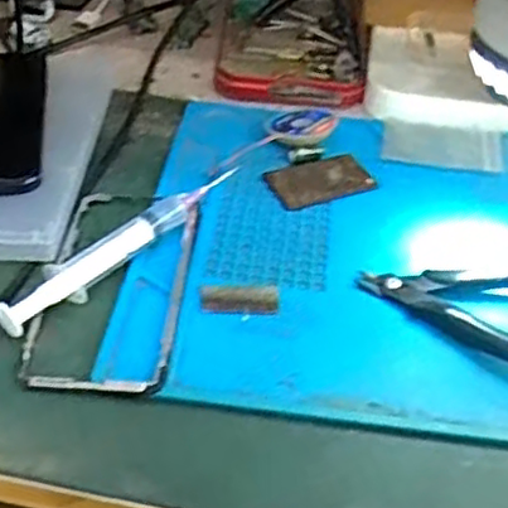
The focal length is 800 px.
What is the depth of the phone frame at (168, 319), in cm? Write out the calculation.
Opposite edges: (18, 378), (192, 252)
Actual size ≈ 10.7 cm
Apparent size = √((192 − 18)² + (378 − 252)²) = 215 px
Distance from the camera = focal length × actual size ÷ apparent size = 800 × 10.7 ÷ 215 = 39.8 cm
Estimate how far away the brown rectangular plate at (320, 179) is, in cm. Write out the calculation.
Opposite edges: (272, 193), (364, 169)
Actual size ≈ 5.7 cm
Apparent size = √((364 − 272)² + (193 − 169)²) = 95 px
Distance from the camera = focal length × actual size ÷ apparent size = 800 × 5.7 ÷ 95 = 48.0 cm
